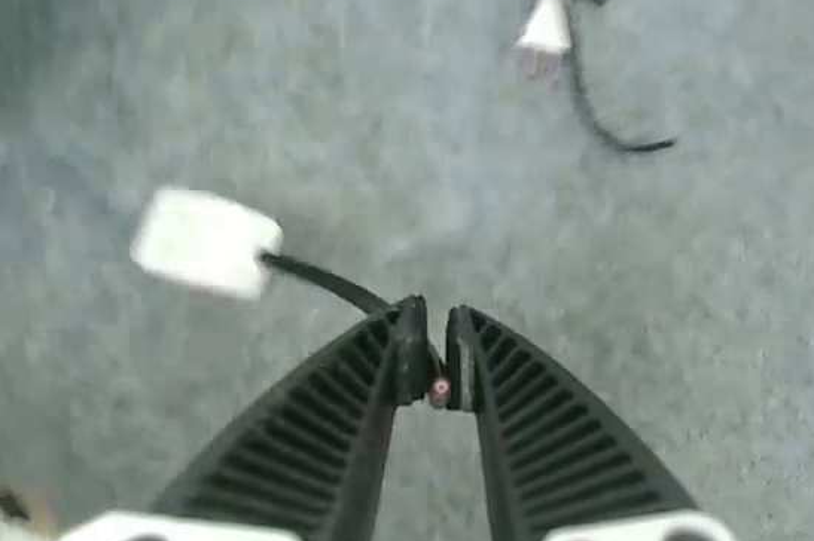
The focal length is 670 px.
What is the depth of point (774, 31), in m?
0.395
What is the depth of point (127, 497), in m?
0.268
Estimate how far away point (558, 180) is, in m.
0.340
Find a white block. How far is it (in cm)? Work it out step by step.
Position in the image: (206, 244)
Edge pixels: (190, 286), (222, 198)
Span in pixels = sqrt((222 - 190)^2 + (286 - 198)^2) = 94 px
Actual span ≈ 3.8 cm
Distance = focal length * actual span / span in pixels = 670 * 3.8 / 94 = 27.1 cm
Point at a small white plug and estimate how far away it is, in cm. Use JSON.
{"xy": [546, 28], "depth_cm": 33.4}
